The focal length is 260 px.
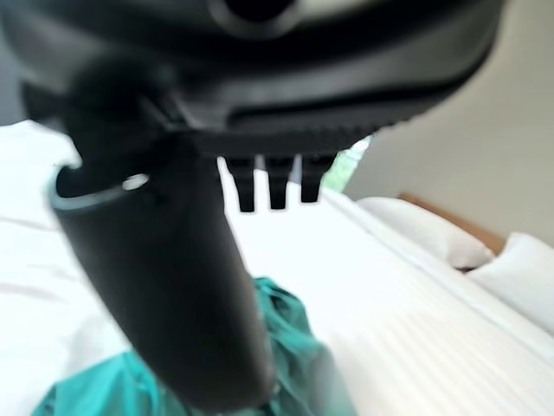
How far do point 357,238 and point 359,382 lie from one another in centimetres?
57.9

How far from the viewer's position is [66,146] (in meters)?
0.579

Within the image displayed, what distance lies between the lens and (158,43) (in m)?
0.045

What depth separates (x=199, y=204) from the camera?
0.211ft

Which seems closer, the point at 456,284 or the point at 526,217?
the point at 456,284

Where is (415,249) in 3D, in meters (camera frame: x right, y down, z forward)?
(0.555, 0.122, 1.026)

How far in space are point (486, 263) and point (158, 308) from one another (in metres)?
1.415

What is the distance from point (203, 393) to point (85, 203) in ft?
0.215

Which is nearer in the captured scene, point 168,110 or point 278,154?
point 168,110

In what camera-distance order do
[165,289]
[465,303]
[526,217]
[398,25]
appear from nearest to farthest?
[398,25] → [165,289] → [465,303] → [526,217]

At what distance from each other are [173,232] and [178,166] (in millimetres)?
15

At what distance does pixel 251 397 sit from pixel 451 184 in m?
1.461

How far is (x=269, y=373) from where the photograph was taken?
9.2 cm

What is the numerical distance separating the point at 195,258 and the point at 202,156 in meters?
0.026

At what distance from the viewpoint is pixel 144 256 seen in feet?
0.198

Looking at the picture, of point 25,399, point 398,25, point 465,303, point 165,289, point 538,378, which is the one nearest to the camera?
point 398,25

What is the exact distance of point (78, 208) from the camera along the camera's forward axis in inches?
2.11

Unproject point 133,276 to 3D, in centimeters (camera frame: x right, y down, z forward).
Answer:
(-3.3, 1.4, 6.2)

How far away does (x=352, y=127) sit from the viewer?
65 mm

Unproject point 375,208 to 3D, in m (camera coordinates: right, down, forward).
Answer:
(0.510, -0.049, 1.328)

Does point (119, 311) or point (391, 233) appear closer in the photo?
point (119, 311)

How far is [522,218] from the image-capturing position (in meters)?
1.094

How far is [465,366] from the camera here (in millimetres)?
400
